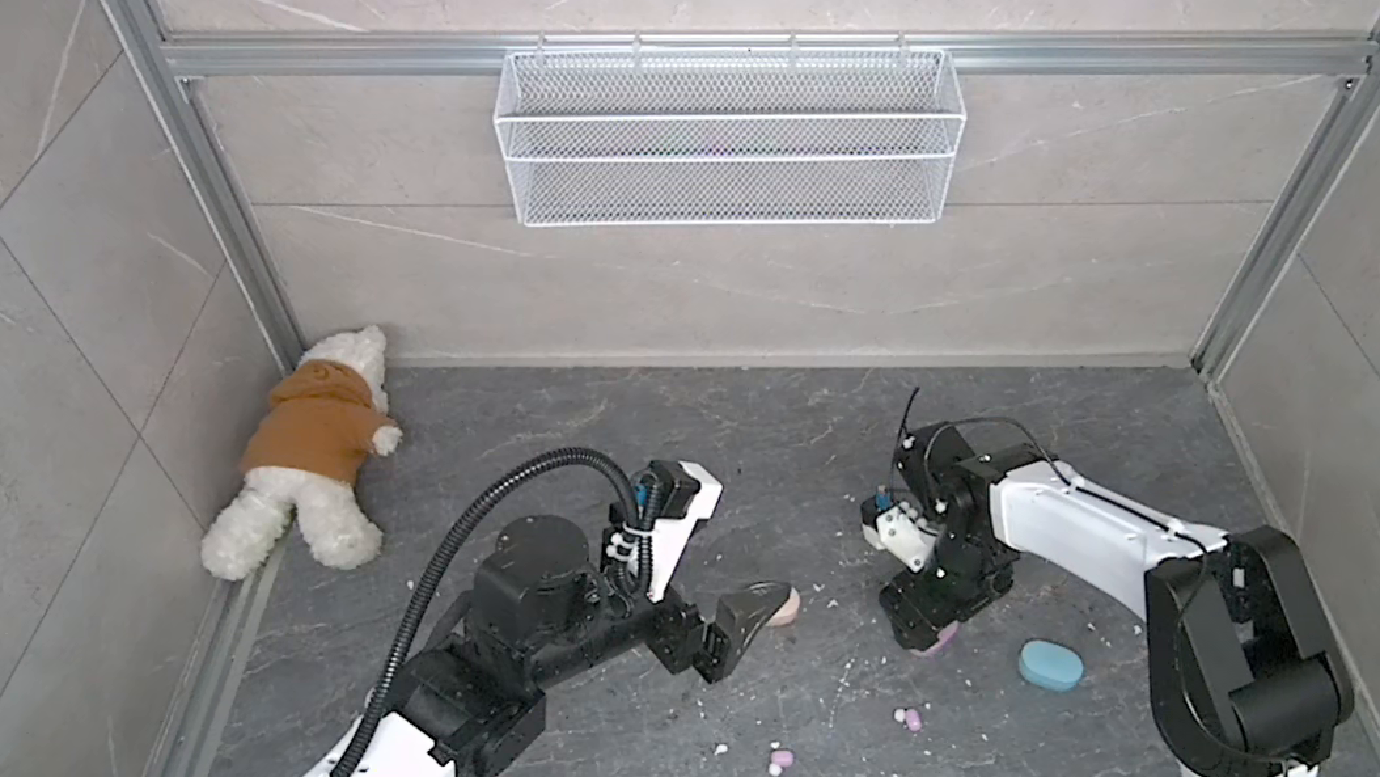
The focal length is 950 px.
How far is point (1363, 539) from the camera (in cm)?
99.5
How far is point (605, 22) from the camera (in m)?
0.926
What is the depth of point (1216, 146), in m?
1.035
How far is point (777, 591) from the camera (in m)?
0.691
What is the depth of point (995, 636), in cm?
98.8
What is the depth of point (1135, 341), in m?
1.256
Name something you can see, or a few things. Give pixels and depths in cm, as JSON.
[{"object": "white teddy bear brown hoodie", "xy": [318, 426], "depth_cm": 107.0}]
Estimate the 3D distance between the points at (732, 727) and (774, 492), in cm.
29.0
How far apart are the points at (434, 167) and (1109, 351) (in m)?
0.886
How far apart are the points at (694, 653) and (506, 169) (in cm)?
50.5
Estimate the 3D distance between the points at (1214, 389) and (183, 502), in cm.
127.1
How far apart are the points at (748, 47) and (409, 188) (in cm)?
41.6
